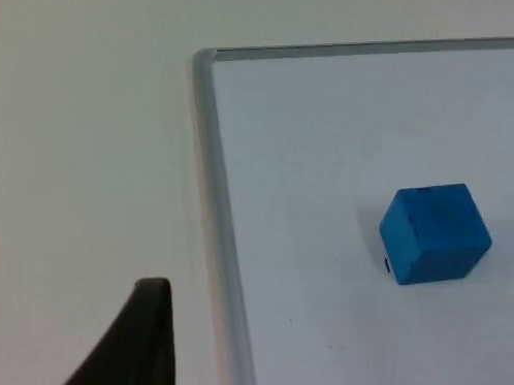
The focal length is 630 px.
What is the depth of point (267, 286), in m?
0.442
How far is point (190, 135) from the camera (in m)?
0.532
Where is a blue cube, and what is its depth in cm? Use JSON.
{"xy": [435, 234], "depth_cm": 41.1}
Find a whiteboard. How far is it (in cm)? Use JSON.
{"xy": [318, 131], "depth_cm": 53.8}
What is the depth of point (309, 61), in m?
0.596
